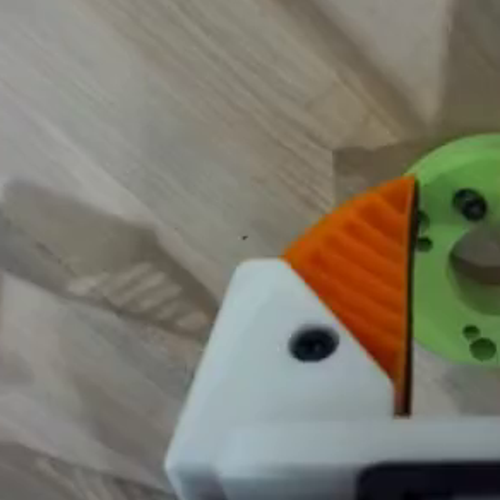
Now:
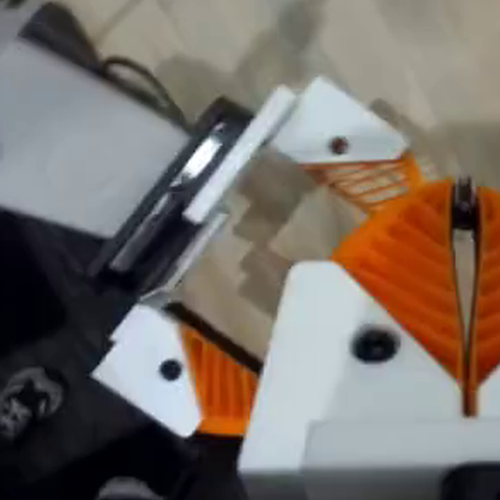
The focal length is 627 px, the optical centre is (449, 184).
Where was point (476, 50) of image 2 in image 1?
[148, 46]
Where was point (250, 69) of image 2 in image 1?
out of view
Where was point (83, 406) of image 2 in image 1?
hidden
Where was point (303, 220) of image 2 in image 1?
[3, 388]
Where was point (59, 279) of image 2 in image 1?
hidden
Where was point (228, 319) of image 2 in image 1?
out of view
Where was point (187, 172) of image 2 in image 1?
out of view
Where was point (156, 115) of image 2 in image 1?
out of view
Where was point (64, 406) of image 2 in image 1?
hidden
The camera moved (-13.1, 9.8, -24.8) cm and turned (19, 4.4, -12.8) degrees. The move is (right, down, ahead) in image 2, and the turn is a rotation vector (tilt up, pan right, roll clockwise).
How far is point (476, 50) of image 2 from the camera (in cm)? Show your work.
Same point in image 1: (148, 46)
Lens distortion: small
Corrected for the turn = (148, 46) rotated by (-19, -4.4, 12.8) degrees = (114, 185)
Parallax in x = 114 - 476 = -362 px
Pixels from centre = 114 - 449 = -335 px
Depth = (focal length · move right - pixels from centre · move ahead) / parallax = (627 · (-13.1) - (-335) · (-24.8)) / (-362) = (-8213.7 - 8308) / (-362) = -16521.7 / (-362) = 45.6 cm
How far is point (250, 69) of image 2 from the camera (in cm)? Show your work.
Same point in image 1: out of view, so can't triangulate
Depth by eye ≈ 46.1 cm
